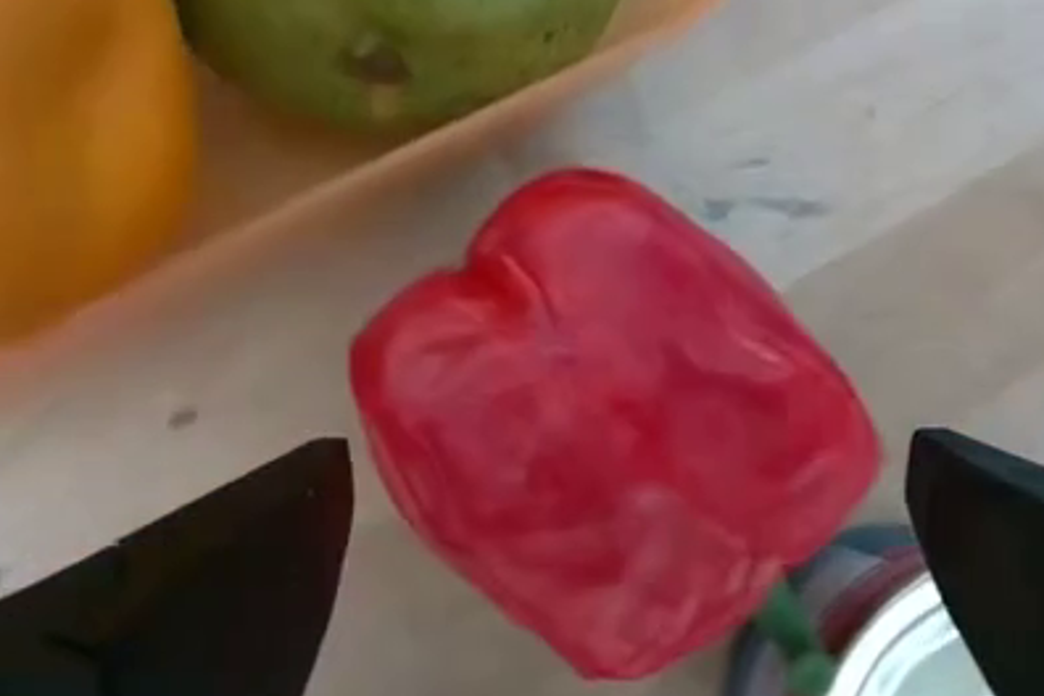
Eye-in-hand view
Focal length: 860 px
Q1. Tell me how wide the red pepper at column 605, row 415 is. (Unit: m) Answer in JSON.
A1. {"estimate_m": 0.066}

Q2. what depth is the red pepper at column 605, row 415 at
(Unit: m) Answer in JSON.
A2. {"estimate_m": 0.118}

